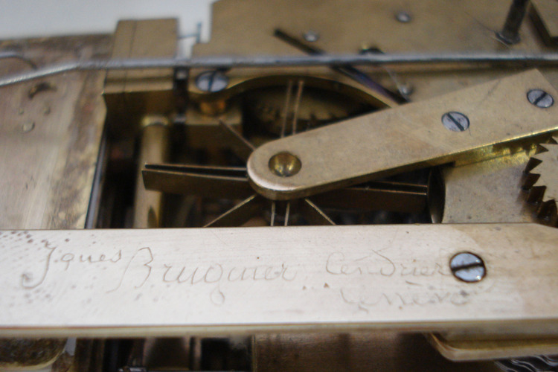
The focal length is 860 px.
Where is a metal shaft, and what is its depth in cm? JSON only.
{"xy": [149, 155], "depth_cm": 15.0}
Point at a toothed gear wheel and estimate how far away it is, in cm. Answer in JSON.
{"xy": [307, 110], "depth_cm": 15.3}
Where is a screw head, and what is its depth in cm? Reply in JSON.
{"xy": [468, 267], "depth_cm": 12.4}
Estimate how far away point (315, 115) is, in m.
0.152
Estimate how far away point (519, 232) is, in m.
0.127
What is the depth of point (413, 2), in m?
0.164
